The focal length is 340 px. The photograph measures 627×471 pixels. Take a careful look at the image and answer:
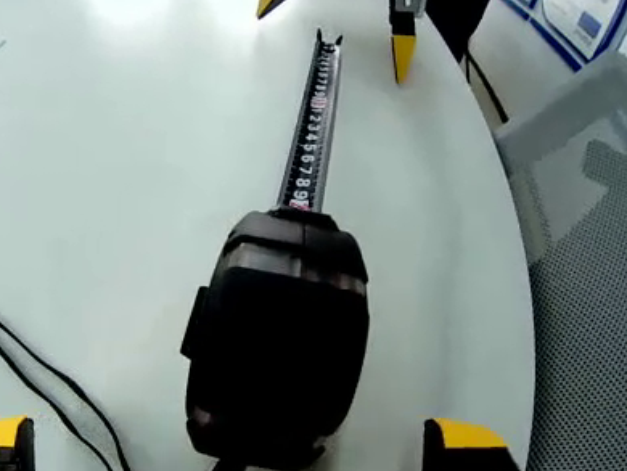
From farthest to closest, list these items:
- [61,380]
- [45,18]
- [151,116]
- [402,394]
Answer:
[45,18] > [151,116] > [402,394] > [61,380]

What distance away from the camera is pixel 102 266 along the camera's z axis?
5.72 inches

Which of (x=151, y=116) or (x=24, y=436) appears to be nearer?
(x=24, y=436)

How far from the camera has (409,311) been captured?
0.178 metres

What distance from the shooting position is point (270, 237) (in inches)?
3.45

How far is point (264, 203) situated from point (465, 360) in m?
0.147

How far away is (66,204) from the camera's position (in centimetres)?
15.6

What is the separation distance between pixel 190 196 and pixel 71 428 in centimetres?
13.5

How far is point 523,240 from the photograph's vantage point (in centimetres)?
25.5

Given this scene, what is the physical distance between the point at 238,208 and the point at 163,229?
0.043m

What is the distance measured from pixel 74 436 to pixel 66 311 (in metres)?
0.062

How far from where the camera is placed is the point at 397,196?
21.8 cm

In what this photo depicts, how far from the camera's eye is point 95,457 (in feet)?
0.330

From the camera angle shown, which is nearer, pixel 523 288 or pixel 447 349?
pixel 447 349

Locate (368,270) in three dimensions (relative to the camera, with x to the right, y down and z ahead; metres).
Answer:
(0.031, 0.019, 0.184)

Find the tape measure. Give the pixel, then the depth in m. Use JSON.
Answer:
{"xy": [277, 335], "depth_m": 0.073}

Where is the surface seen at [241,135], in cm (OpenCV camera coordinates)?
(-4.5, -6.6, 21.2)

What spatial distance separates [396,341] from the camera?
0.548 feet

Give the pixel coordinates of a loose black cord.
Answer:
(66, 409)
